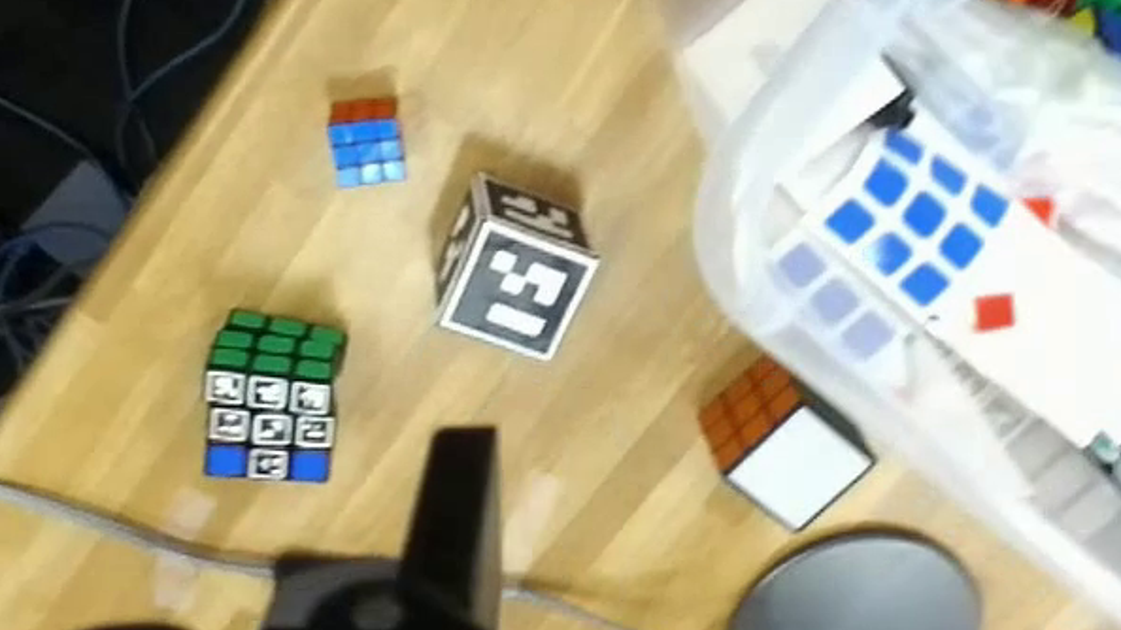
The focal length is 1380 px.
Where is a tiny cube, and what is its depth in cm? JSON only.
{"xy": [786, 442], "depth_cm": 65.8}
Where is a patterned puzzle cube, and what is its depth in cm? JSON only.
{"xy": [367, 131], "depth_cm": 58.5}
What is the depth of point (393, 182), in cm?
63.4
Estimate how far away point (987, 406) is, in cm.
52.1
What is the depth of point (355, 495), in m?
0.705
